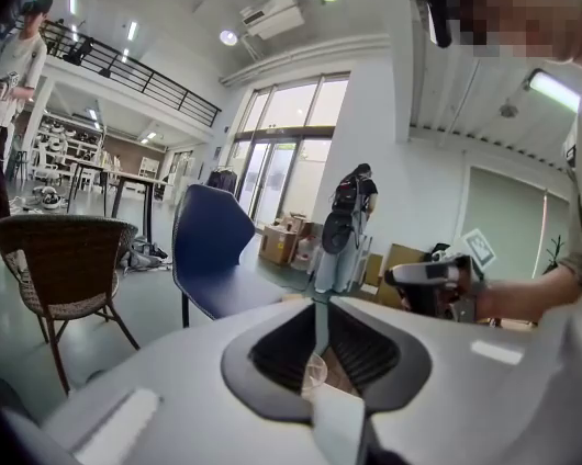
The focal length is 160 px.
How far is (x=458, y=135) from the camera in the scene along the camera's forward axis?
1.505 metres

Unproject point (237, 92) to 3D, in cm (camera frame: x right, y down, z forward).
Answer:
(-202.2, -475.2, 457.8)

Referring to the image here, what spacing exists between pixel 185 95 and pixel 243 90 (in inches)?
74.93

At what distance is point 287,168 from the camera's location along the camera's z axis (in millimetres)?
3669

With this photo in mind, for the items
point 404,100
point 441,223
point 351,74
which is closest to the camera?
point 404,100

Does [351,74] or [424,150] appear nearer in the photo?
[424,150]

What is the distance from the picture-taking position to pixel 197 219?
0.679 metres

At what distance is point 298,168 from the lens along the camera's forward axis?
3502mm

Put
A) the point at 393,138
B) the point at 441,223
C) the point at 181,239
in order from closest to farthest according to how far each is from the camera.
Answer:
the point at 181,239 → the point at 441,223 → the point at 393,138

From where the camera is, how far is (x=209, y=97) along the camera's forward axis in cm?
446.7

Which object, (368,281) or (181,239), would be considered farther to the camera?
(368,281)

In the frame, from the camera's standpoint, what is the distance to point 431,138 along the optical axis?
1.751 meters

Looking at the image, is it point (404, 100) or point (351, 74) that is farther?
point (351, 74)

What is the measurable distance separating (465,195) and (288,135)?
12.307ft

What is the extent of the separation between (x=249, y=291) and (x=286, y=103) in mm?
4877

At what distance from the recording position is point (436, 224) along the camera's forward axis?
1.858m

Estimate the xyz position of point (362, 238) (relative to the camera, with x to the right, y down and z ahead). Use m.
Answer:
(0.895, 0.086, 1.948)

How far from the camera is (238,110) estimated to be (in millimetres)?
4423

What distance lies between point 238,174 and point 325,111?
9.247ft

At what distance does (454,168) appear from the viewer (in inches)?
65.45

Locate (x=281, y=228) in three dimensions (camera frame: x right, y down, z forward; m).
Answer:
(-0.146, -0.059, 2.581)

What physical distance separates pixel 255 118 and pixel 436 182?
5044 mm

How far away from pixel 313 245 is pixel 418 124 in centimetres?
253.8
